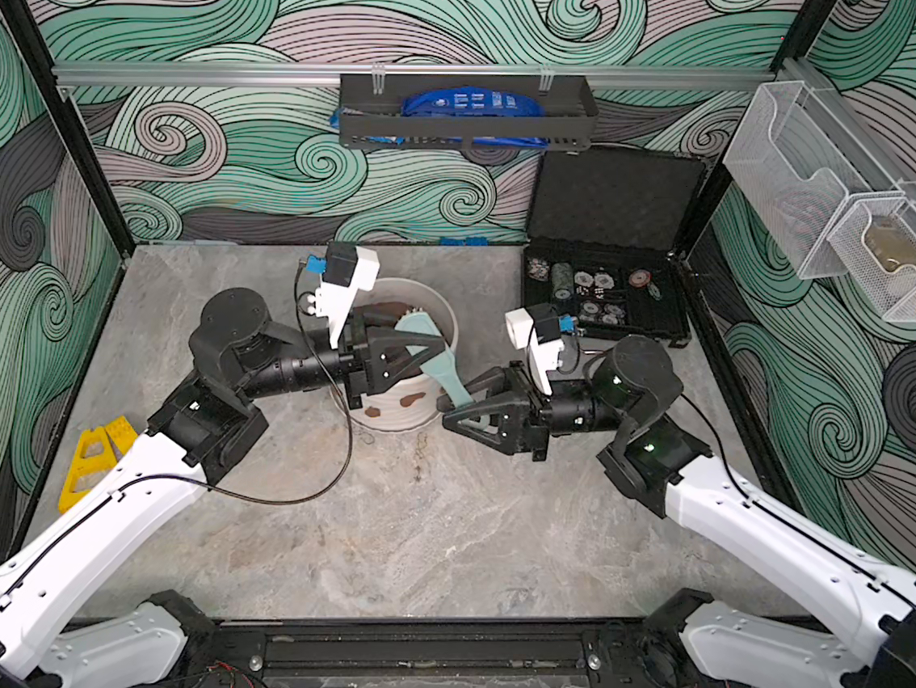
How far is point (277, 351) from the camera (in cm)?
53.4
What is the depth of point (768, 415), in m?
1.014
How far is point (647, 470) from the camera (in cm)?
55.9
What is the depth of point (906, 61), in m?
0.766
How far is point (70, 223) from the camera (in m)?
1.065
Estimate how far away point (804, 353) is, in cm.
93.5
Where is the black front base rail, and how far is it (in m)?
(243, 647), 0.760 m
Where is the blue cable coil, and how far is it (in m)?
(452, 101), 0.943 m
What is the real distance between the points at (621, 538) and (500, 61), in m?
0.766
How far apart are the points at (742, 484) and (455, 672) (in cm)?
44.3
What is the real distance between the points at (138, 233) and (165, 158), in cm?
21.3
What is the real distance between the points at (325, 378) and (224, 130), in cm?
68.4
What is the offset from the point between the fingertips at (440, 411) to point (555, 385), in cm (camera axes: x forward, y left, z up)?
-2.1, -11.4, 3.1
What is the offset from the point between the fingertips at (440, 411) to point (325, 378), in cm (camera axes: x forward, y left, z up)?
-6.4, 11.5, 4.3
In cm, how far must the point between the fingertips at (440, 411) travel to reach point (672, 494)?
23.0
